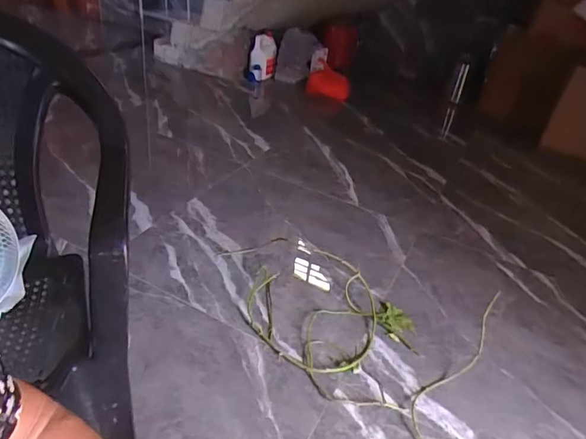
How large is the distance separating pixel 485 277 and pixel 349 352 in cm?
50.6

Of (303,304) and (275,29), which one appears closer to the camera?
(303,304)

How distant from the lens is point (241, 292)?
3.758 feet

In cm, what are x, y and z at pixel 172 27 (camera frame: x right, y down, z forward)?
(-47.0, -74.8, 174.9)

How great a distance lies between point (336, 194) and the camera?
1380 millimetres

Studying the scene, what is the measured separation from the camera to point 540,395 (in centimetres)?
107.8

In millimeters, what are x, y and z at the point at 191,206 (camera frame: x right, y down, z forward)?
(-295, -37, 1310)

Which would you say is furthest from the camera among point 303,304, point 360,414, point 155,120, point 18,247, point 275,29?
point 155,120

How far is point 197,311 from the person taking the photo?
3.582ft

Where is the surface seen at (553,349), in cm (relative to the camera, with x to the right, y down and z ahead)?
(68.5, 34.3, 118.2)

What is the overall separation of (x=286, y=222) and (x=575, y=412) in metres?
0.855

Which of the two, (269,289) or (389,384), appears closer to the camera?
(389,384)

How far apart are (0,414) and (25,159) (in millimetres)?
540

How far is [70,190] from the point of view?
4.301 ft

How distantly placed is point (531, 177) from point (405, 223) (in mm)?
616

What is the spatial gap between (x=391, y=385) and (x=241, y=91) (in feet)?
3.595

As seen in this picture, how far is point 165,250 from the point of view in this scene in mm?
1202

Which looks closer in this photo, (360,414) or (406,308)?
(360,414)

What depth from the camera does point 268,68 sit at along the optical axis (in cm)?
150.9

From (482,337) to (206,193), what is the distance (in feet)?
2.816

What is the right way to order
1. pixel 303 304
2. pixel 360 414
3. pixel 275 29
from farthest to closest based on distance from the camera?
pixel 275 29, pixel 303 304, pixel 360 414

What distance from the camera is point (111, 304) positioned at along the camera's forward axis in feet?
1.733

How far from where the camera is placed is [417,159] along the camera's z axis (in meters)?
1.568
